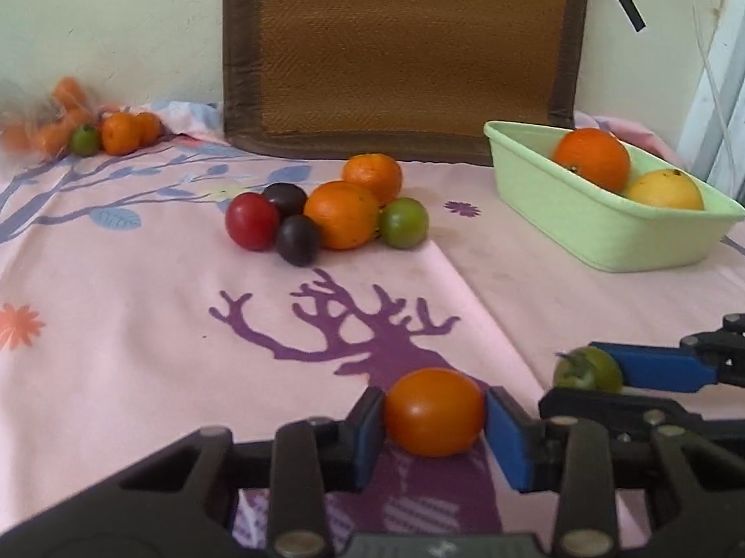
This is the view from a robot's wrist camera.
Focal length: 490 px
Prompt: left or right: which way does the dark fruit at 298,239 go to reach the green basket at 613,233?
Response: right

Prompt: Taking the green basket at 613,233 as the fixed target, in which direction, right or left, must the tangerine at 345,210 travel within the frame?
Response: right

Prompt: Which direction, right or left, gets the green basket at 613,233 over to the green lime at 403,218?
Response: left

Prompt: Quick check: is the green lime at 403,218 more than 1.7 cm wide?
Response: yes

